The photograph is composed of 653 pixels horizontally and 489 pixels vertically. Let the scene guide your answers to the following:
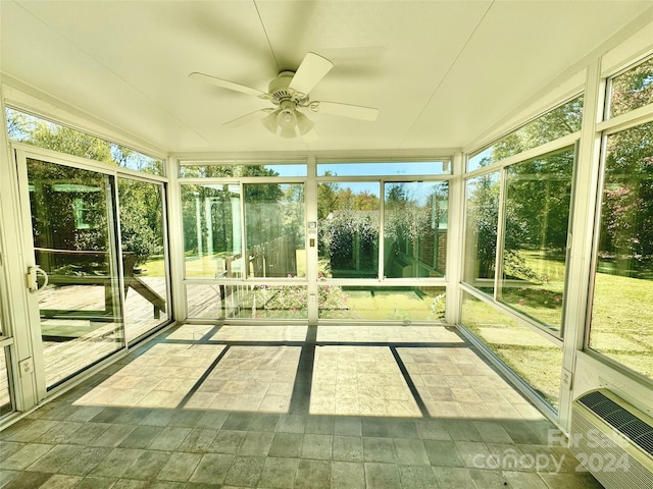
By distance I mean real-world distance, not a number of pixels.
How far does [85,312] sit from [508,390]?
13.5 ft

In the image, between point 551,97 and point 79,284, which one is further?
point 79,284

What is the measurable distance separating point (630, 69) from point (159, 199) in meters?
4.66

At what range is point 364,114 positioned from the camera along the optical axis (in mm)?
1794

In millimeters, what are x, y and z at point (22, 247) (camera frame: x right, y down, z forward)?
(-2365, 20, 2012)

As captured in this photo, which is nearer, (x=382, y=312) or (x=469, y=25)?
(x=469, y=25)

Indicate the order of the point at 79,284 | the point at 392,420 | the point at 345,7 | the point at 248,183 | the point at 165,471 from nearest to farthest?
the point at 345,7, the point at 165,471, the point at 392,420, the point at 79,284, the point at 248,183

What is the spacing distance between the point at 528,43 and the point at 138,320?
14.8 ft

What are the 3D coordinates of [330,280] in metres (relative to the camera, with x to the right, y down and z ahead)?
(0.05, 0.54, 3.83)

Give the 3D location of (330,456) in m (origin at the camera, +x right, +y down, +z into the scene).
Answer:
(0.02, 1.36, 1.66)

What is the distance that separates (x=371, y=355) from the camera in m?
2.95

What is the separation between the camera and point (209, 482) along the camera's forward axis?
4.91 ft

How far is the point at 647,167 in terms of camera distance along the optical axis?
1.45 m

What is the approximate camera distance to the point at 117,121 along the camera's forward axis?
2.60 meters

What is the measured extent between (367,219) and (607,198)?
244 centimetres

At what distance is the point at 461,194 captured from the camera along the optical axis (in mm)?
3576

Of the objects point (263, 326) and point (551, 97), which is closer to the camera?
point (551, 97)

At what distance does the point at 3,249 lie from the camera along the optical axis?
6.24 ft

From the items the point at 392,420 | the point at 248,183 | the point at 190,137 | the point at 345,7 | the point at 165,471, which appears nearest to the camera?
the point at 345,7

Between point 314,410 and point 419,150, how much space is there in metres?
3.33

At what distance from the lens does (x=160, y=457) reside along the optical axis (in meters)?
1.65

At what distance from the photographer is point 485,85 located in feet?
6.35

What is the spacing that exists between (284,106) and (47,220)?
7.56 feet
